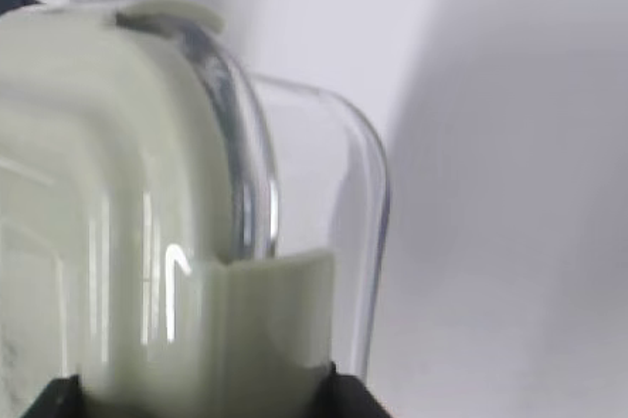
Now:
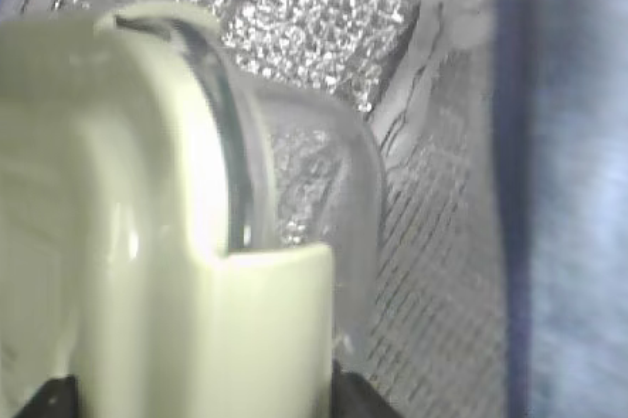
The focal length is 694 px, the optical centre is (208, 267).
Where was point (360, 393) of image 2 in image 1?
on the gripper
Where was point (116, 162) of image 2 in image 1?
moved
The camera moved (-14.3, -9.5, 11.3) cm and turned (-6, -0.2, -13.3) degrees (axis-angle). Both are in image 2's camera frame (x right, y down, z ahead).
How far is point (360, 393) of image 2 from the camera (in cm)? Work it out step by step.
Same point in image 1: it moves with the camera, so can't triangulate
Depth by eye: about 10.4 cm
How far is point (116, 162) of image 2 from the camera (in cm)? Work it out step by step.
Same point in image 1: it moved, so can't triangulate
Depth by eye: about 9.7 cm
